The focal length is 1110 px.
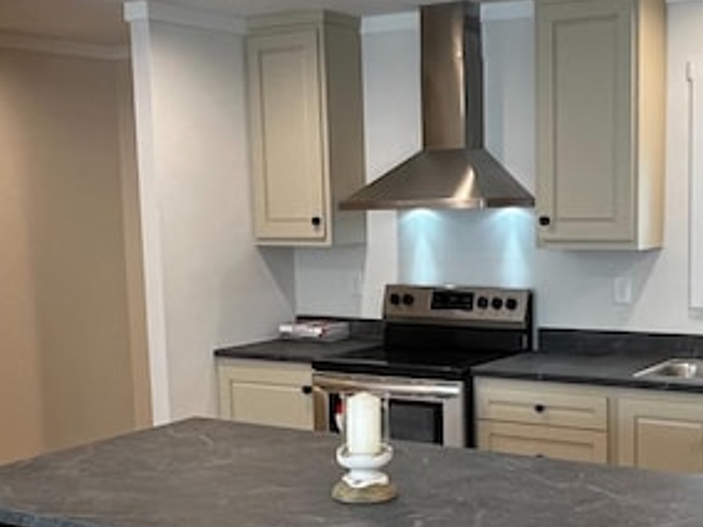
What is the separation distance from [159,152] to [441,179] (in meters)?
1.16

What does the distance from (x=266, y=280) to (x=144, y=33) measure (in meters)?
1.25

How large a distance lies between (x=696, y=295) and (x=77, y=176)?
332 cm

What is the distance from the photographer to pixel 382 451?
2332 millimetres

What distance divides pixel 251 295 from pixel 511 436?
1.58 m

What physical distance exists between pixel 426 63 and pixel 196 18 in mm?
988

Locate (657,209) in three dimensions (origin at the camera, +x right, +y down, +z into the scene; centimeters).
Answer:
(119, -21, 426)

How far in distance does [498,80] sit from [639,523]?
2872mm

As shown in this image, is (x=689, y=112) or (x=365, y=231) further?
(x=365, y=231)

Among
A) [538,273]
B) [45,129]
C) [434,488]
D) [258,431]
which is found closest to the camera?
[434,488]

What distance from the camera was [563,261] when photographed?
4.59 metres

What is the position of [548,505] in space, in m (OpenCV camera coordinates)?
(0.41, 0.51, 2.29)

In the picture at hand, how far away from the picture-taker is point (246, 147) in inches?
202

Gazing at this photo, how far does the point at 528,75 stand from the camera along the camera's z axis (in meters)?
4.62

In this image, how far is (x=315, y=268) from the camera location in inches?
212

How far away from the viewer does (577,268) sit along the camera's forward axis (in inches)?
180

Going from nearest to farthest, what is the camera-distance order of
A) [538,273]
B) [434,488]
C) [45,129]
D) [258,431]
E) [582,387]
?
[434,488] → [258,431] → [582,387] → [538,273] → [45,129]

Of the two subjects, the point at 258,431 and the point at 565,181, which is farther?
the point at 565,181

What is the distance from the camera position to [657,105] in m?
4.21

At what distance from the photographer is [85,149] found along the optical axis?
19.9ft

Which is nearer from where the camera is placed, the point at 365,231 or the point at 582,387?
the point at 582,387

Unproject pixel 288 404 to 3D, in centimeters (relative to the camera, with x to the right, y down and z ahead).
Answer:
(-26, 60, 477)

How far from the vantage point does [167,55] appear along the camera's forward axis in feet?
15.6
